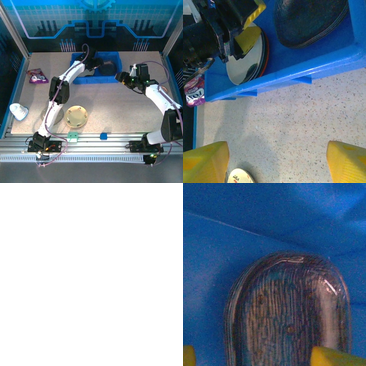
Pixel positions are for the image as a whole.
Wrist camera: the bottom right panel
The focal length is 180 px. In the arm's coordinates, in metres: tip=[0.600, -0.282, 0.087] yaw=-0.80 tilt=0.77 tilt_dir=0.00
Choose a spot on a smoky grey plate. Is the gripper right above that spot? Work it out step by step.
Smoky grey plate: at (286, 318)
Spot straight below the gripper: (223, 341)
Offset right in the image ≈ 0.065 m
Offset up in the image ≈ 0.012 m
Image right, in the arm's axes = (cos(yaw), sin(yaw)) = (cos(-0.80), sin(-0.80)) = (0.697, -0.717)
Image up, in the arm's axes = (-sin(yaw), cos(yaw)) = (0.717, 0.697)
Move = offset right · image right + offset up · image up = 0.065 · (0.697, -0.717) + 0.012 · (0.717, 0.697) = (0.054, -0.038) m
Target = tip + move = (0.600, -0.282) + (0.054, -0.038) = (0.654, -0.320) m
Distance to move = √(0.054² + (-0.038)²) = 0.066 m
Lined up (within 0.02 m)? 0.066 ≥ 0.02, so no
